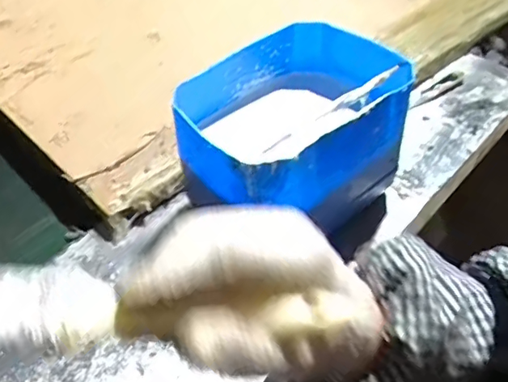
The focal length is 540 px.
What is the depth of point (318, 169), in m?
0.424
